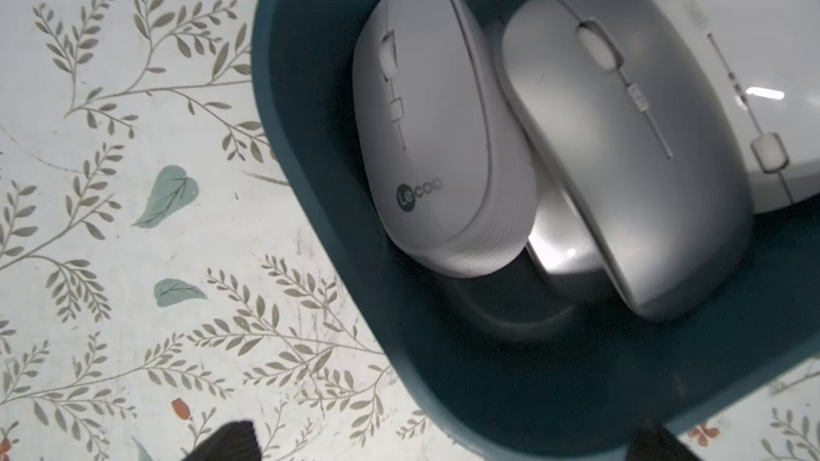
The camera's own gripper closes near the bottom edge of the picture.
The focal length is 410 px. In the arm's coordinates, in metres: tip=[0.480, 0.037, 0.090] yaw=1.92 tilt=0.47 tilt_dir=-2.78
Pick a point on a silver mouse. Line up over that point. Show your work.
Silver mouse: pixel (606, 86)
Where the gripper would land: (450, 410)
Gap right in the picture ≈ 0.045 m
Gap up in the picture ≈ 0.086 m
Picture right, in the arm's axes = (cos(yaw), sin(yaw)) = (cos(1.92), sin(1.92)) = (-0.342, 0.940)
Picture up, in the arm's axes = (-sin(yaw), cos(yaw)) = (-0.940, -0.342)
Move = gap right × picture right + gap up × picture up = 0.045 × (-0.342, 0.940) + 0.086 × (-0.940, -0.342) = (-0.096, 0.013) m
New position = tip + move = (0.480, 0.037) + (-0.096, 0.013) = (0.384, 0.050) m
Distance to move = √((-0.096)² + 0.013²) = 0.097 m
Lined up to begin with (within 0.02 m)? 0.097 ≥ 0.02, so no
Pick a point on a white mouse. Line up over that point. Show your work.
White mouse: pixel (441, 136)
Where the gripper would land: (450, 410)
Gap right in the picture ≈ -0.003 m
Gap up in the picture ≈ 0.073 m
Picture right, in the arm's axes = (cos(yaw), sin(yaw)) = (cos(1.92), sin(1.92)) = (-0.342, 0.940)
Picture up, in the arm's axes = (-sin(yaw), cos(yaw)) = (-0.940, -0.342)
Move = gap right × picture right + gap up × picture up = -0.003 × (-0.342, 0.940) + 0.073 × (-0.940, -0.342) = (-0.068, -0.028) m
New position = tip + move = (0.480, 0.037) + (-0.068, -0.028) = (0.412, 0.009) m
Distance to move = √((-0.068)² + (-0.028)²) = 0.074 m
Lined up to begin with (within 0.02 m)? 0.074 ≥ 0.02, so no
